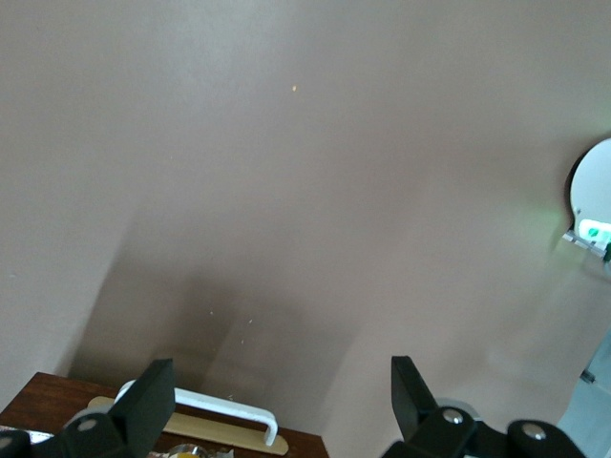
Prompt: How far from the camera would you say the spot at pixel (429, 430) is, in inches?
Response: Approximately 3.9 inches.

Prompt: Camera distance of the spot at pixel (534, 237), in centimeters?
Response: Approximately 58.9 centimeters.

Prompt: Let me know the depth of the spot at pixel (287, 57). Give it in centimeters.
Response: Approximately 44.3 centimeters.

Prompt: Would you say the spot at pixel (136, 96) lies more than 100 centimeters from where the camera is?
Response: Nope.

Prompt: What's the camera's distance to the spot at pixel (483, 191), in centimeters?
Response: Approximately 54.8 centimeters.

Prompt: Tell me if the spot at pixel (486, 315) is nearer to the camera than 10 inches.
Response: Nope.

